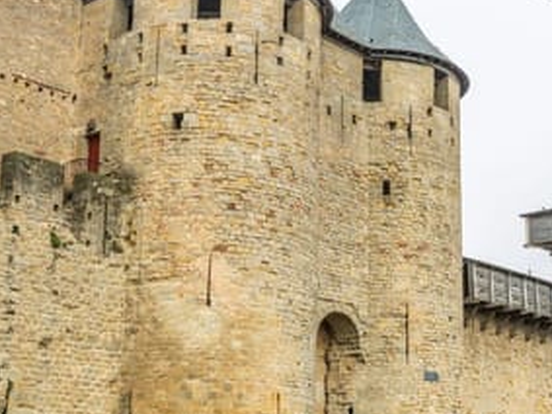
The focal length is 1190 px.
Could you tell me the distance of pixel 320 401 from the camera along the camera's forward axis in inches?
896

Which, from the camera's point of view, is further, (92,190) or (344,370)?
(344,370)

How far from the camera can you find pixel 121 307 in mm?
19371

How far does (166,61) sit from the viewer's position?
66.6ft

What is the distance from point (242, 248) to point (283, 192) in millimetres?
1357

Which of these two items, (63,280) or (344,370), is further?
(344,370)

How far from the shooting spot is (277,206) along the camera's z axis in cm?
2008

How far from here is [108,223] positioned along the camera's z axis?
19.4m

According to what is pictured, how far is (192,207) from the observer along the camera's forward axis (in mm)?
19545

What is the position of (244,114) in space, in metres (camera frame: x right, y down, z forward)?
(-0.52, -1.55, 20.12)

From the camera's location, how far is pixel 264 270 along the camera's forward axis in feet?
64.3

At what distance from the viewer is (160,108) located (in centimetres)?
2012

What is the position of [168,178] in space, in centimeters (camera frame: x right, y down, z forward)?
(-175, -46, 1975)

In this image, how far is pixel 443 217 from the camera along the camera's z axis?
79.6 feet

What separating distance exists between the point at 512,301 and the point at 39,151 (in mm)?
11714

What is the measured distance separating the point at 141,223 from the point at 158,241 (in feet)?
1.46

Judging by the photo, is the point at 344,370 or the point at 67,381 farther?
the point at 344,370

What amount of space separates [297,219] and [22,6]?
5.96m

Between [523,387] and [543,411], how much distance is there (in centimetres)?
102

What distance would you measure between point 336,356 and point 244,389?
4310 mm

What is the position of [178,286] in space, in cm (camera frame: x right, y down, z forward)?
(-156, 127, 1925)
